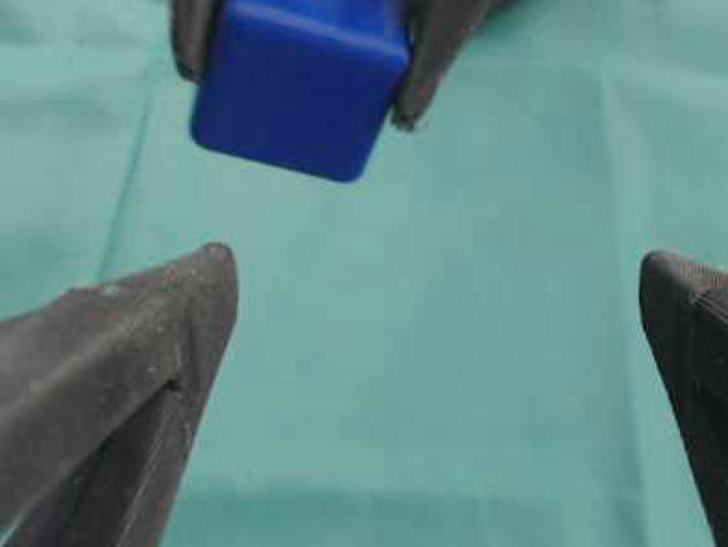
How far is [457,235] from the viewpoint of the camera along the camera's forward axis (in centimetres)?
55.3

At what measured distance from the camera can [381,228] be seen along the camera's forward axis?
21.87 inches

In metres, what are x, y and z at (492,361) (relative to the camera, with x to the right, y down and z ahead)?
(0.056, 0.038, 0.509)

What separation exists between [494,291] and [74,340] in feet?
1.392

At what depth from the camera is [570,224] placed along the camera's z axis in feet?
1.828

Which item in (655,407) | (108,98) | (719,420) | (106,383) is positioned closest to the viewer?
(106,383)

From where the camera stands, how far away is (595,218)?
1.836 feet

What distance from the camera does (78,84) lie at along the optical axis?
2.028 ft

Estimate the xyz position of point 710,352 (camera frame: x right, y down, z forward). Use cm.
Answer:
(4.0, 0.9, 13.6)

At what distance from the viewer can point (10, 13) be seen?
2.131 ft

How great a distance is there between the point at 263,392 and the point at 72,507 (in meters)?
0.366

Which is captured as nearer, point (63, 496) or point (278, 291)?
point (63, 496)

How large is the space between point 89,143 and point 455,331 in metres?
0.212

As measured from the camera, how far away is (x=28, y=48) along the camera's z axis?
0.635 metres

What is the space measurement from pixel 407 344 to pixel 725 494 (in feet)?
1.250

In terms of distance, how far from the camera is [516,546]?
0.455 metres

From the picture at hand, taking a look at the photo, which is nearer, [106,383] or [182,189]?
[106,383]

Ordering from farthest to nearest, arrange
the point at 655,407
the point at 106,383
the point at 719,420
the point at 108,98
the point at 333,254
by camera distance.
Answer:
the point at 108,98
the point at 333,254
the point at 655,407
the point at 719,420
the point at 106,383

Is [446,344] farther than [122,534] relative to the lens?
Yes

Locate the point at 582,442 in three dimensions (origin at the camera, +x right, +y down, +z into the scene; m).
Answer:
(0.090, 0.070, 0.483)

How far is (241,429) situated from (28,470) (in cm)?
39.4

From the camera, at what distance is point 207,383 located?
0.157 m

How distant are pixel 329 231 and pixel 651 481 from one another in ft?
0.613
